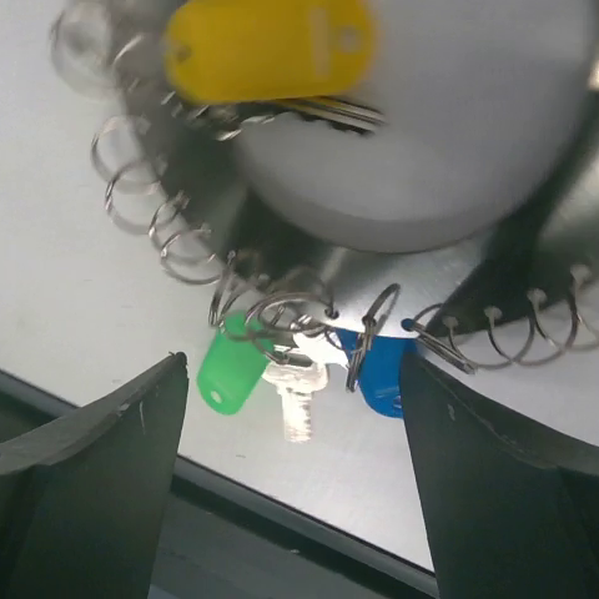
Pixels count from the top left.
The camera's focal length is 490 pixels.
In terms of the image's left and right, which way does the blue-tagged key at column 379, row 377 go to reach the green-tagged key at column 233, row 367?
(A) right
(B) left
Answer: B
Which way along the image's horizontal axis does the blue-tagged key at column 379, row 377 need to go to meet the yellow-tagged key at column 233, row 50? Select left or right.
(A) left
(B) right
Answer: A
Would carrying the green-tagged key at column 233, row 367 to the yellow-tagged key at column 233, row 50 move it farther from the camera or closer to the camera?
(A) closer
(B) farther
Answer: A
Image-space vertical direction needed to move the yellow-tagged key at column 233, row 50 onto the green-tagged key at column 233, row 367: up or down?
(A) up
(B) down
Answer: B
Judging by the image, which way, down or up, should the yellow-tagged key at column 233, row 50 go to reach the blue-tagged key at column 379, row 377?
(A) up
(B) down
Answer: B
